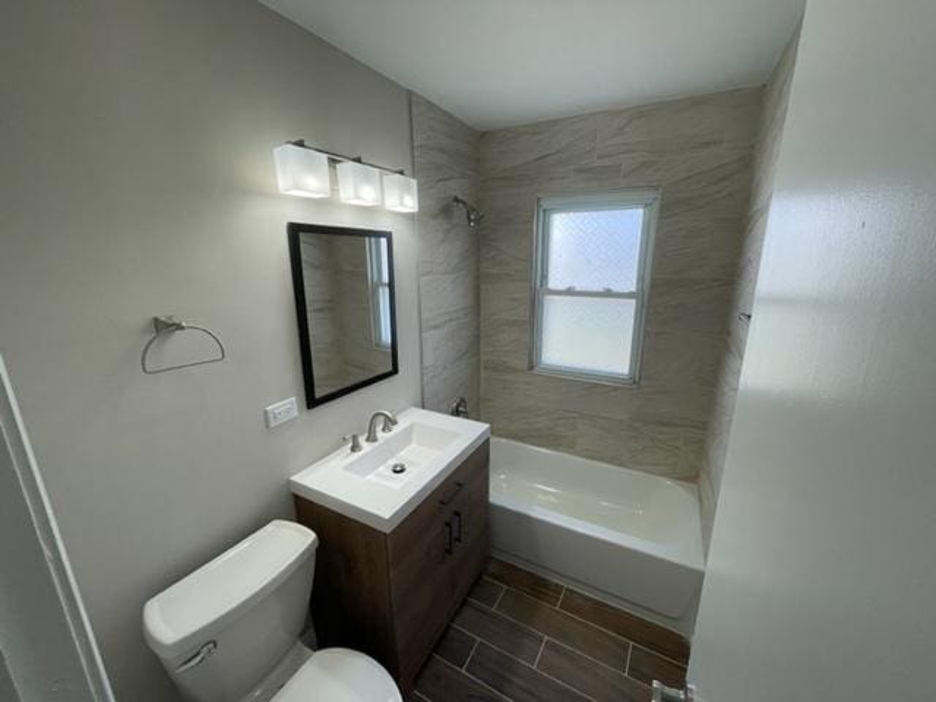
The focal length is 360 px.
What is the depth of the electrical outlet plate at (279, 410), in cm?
133.8
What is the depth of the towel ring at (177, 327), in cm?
98.9
